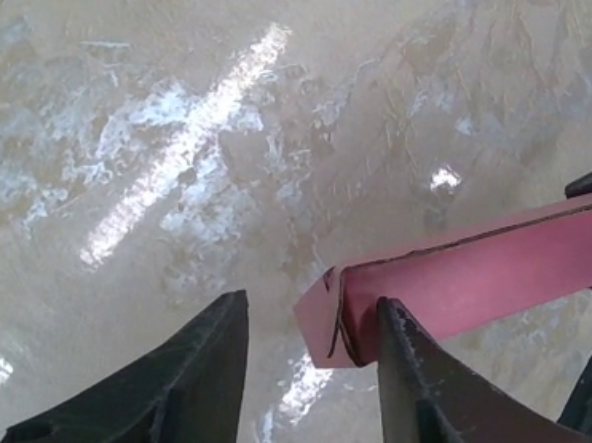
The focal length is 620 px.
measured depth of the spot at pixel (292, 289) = 28.1 cm
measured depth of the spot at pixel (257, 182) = 28.4 cm
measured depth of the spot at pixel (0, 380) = 25.4 cm
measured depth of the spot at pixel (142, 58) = 28.0 cm
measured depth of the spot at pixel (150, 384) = 9.2 cm
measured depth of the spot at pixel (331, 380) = 28.0 cm
